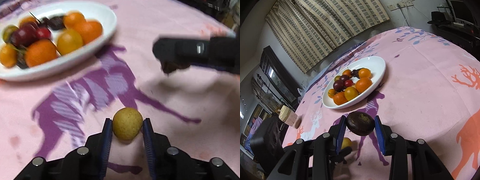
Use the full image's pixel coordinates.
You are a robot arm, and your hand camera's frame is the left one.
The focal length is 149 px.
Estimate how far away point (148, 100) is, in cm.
16.7
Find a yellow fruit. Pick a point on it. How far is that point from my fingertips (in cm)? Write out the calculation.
Where the fingertips would meet: pixel (126, 125), depth ≈ 13.1 cm
Yellow fruit: pixel (127, 127), depth ≈ 11.6 cm
Ahead = object depth - fingertip depth = 11.6 - 13.1 = -1.5 cm
Right of the fingertips ≈ 0.1 cm
Down from the fingertips ≈ -0.2 cm
Distance = √(ahead² + right² + down²) = √((-1.5)² + 0.1² + (-0.2)²) = 1.5 cm
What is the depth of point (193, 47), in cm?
7.9
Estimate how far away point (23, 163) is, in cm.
10.6
